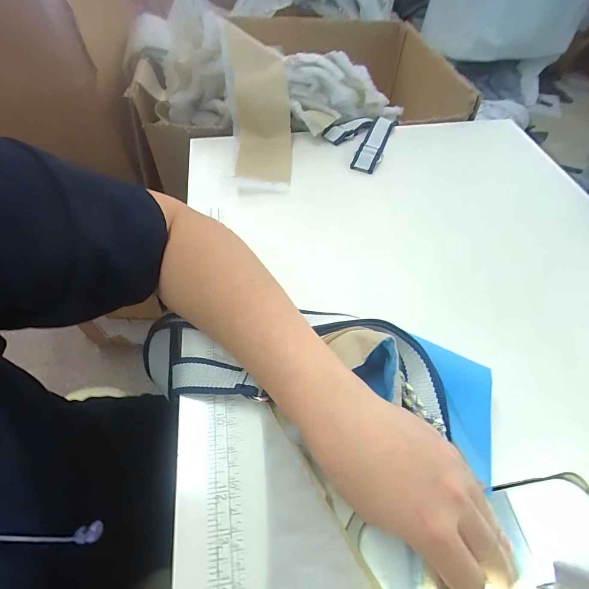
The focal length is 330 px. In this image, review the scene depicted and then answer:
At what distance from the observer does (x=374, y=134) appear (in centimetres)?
48.3

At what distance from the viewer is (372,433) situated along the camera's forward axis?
0.635 feet

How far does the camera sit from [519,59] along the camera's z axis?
63.67 inches

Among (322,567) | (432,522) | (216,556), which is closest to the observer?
(432,522)

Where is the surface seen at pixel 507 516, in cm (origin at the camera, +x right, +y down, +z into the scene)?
(15.0, 15.6, 23.2)

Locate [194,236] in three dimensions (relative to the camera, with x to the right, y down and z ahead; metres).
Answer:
(-0.081, -0.046, 0.264)

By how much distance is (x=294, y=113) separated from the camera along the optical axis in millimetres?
466

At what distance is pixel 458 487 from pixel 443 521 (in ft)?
0.07

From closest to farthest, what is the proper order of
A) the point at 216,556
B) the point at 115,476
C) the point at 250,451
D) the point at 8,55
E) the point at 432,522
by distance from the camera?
the point at 432,522 → the point at 216,556 → the point at 250,451 → the point at 115,476 → the point at 8,55

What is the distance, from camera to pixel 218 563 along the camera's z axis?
0.21 m

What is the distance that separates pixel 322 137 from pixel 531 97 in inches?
81.72

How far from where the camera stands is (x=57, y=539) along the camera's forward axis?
22.9cm

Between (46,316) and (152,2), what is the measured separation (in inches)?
24.53

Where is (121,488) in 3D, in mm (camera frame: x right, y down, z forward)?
(-201, 226, 383)

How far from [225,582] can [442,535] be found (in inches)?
5.42

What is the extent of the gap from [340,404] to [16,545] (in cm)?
21.4

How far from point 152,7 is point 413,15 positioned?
1216 mm

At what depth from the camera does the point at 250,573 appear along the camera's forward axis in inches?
8.20

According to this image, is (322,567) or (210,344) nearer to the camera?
(322,567)

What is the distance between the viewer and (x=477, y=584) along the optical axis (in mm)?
173

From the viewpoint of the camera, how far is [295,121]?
49.8 centimetres

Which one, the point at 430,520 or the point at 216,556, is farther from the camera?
the point at 216,556

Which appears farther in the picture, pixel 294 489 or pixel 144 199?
pixel 144 199
